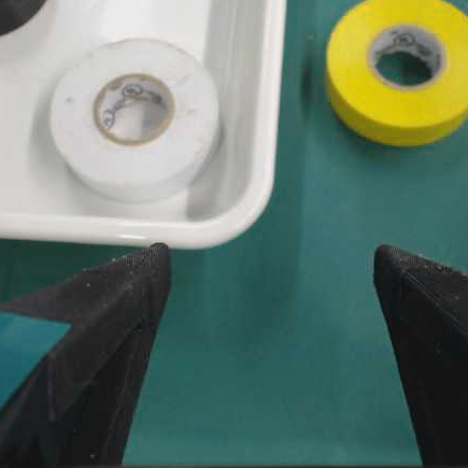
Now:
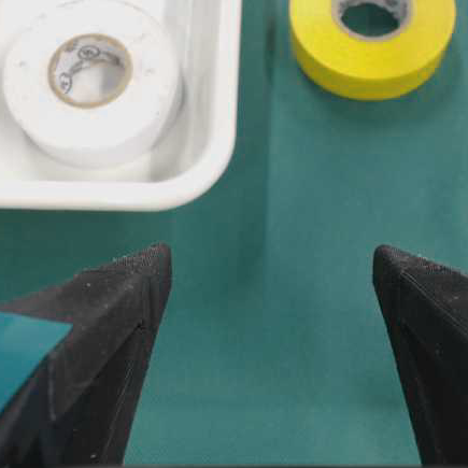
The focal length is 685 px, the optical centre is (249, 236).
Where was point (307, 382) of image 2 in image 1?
[331, 420]
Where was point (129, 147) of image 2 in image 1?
[168, 184]
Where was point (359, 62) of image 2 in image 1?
[393, 111]
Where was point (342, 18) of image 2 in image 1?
[377, 66]
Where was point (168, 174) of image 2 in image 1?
[205, 213]
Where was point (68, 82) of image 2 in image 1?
[111, 118]
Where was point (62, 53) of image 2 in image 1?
[108, 91]
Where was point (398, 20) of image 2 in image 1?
[431, 71]
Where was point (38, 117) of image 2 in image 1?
[82, 152]
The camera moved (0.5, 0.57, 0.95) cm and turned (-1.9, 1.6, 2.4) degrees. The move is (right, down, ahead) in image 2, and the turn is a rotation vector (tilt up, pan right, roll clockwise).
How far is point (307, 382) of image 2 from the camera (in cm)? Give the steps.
In image 1: (331, 420)
Lens distortion: small
Corrected for the turn = (331, 420) rotated by (1.9, -1.6, -2.4) degrees = (318, 392)
Parallax in x = 318 - 307 = 11 px
Pixels from centre = 318 - 249 = 69 px
Depth = (focal length * move right - pixels from centre * move ahead) / parallax = (685 * 0.5 - 69 * 0.95) / 11 = (342.5 - 65.55) / 11 = 276.95 / 11 = 25.2 cm
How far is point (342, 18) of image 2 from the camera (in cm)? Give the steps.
In image 1: (377, 66)
Lens distortion: small
Corrected for the turn = (377, 66) rotated by (1.9, -1.6, -2.4) degrees = (351, 38)
Parallax in y = 38 - 18 = 20 px
Pixels from centre = 38 - 236 = -198 px
Depth = (focal length * move down - pixels from centre * move ahead) / parallax = (685 * 0.57 - (-198) * 0.95) / 20 = (390.45 - (-188.1)) / 20 = 578.55 / 20 = 28.9 cm
